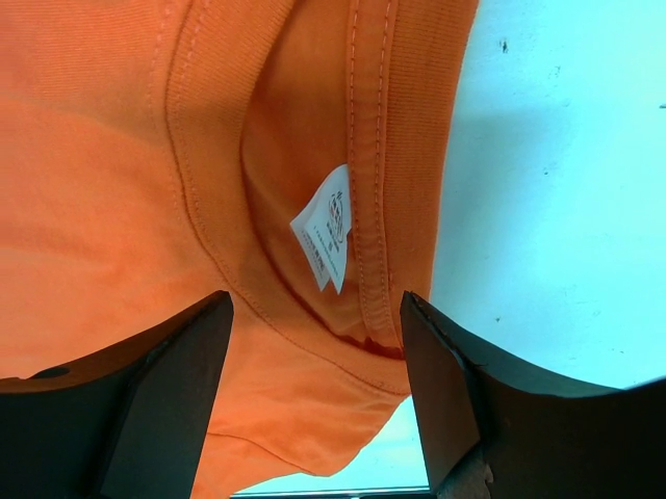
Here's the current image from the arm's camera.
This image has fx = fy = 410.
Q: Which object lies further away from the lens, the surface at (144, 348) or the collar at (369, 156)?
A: the collar at (369, 156)
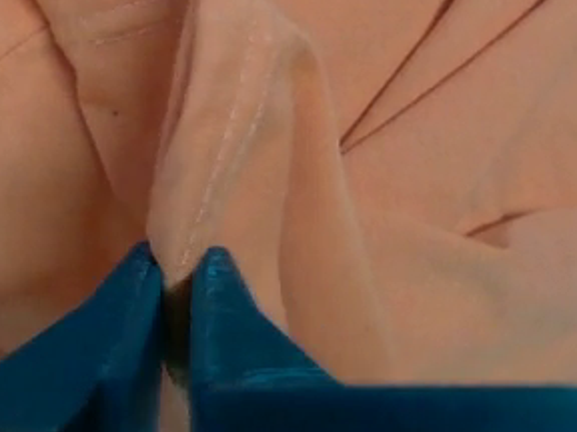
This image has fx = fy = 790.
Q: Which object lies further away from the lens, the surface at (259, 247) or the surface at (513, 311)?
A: the surface at (513, 311)
